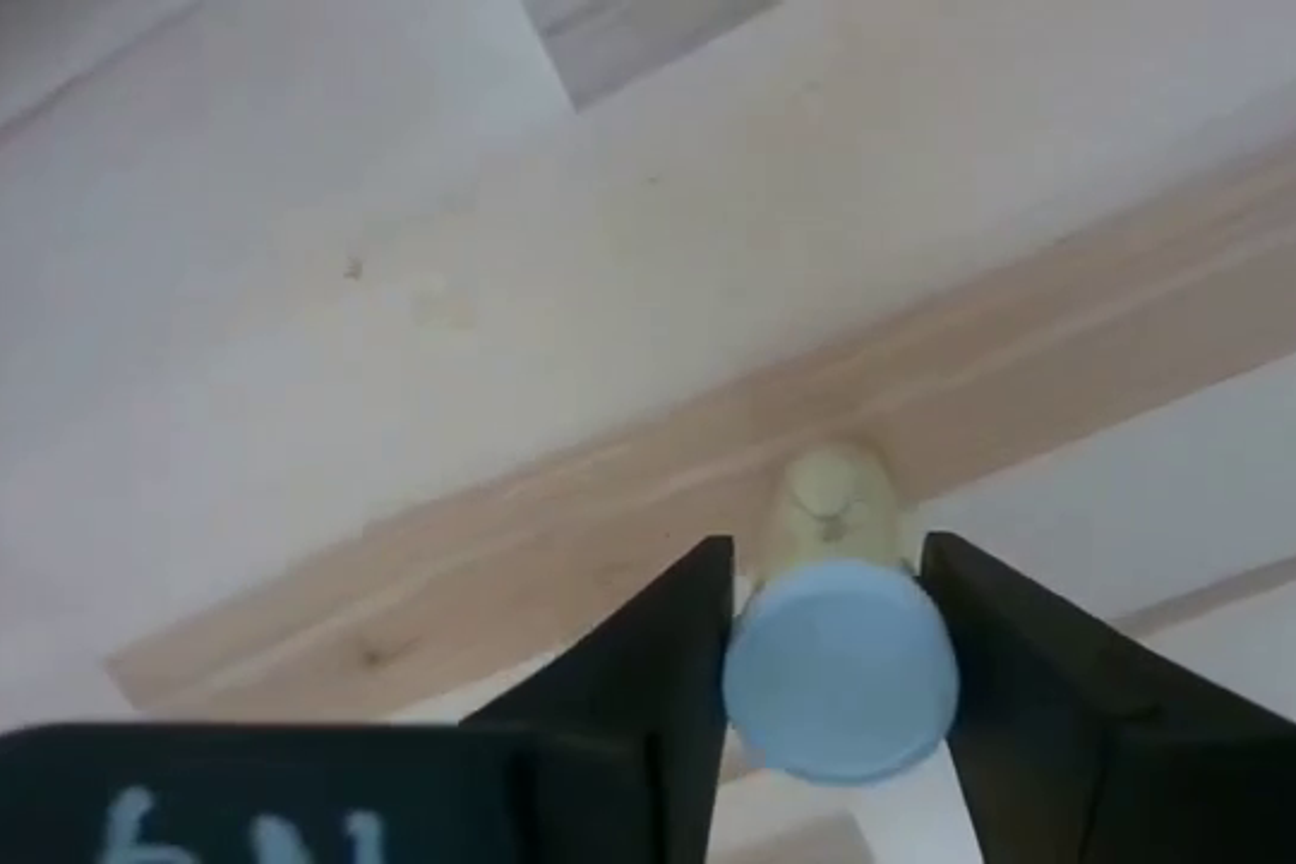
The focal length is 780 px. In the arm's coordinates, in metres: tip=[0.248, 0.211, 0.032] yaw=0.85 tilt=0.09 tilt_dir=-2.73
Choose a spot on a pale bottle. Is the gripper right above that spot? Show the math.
Pale bottle: pixel (836, 649)
Going straight down, the gripper lands at: (828, 569)
Offset right in the picture ≈ 0.000 m
Offset up in the picture ≈ 0.005 m (measured in the arm's xy plane; from this camera angle, the point appears below the landing spot)
Picture right, in the arm's axes = (cos(yaw), sin(yaw)) = (cos(0.85), sin(0.85)) = (0.660, 0.751)
Picture up, in the arm's axes = (-sin(yaw), cos(yaw)) = (-0.751, 0.660)
Move = offset right · picture right + offset up · picture up = 0.000 · (0.660, 0.751) + 0.005 · (-0.751, 0.660) = (-0.004, 0.003) m
Target = tip + move = (0.248, 0.211) + (-0.004, 0.003) = (0.244, 0.214) m
Length of the move = √((-0.004)² + 0.003²) = 0.005 m
Lined up (within 0.02 m)? 0.005 < 0.02, so yes
